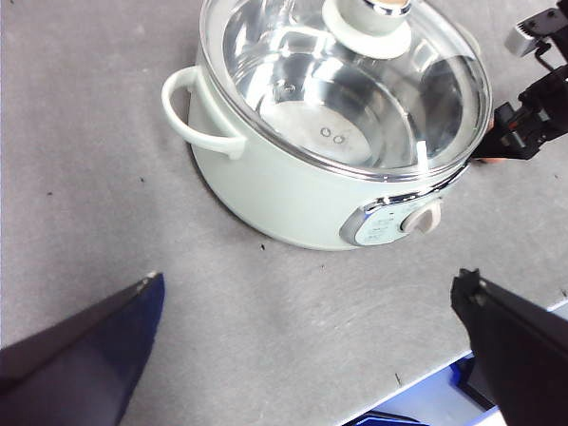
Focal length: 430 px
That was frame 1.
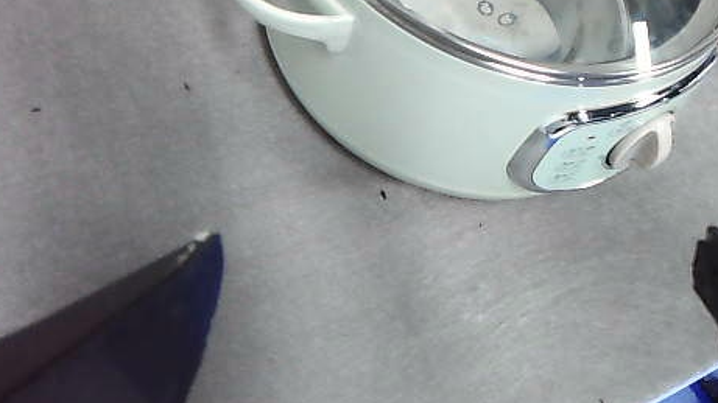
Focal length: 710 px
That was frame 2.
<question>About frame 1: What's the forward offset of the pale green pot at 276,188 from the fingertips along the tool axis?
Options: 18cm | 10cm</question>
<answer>18cm</answer>
